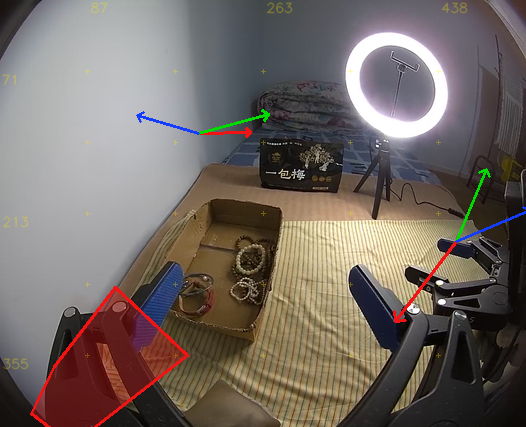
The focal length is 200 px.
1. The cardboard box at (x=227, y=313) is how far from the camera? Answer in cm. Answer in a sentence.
Relative to the camera, the cardboard box at (x=227, y=313) sits at a depth of 28.3 centimeters.
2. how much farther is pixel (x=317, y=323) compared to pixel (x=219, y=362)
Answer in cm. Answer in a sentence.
Taking pixel (x=219, y=362) as the reference, pixel (x=317, y=323) is farther away by 4.9 centimeters.
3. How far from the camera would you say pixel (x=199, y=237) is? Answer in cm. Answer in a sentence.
The camera is separated from pixel (x=199, y=237) by 40.4 centimeters.
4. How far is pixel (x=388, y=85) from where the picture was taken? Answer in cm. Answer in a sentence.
Relative to the camera, pixel (x=388, y=85) sits at a depth of 33.3 centimeters.
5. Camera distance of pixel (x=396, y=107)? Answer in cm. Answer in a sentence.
The distance between the camera and pixel (x=396, y=107) comes out to 35.3 centimeters.
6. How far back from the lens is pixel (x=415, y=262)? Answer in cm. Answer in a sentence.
Measured from the camera, pixel (x=415, y=262) is 33.4 centimeters away.
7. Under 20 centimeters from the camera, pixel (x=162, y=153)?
no
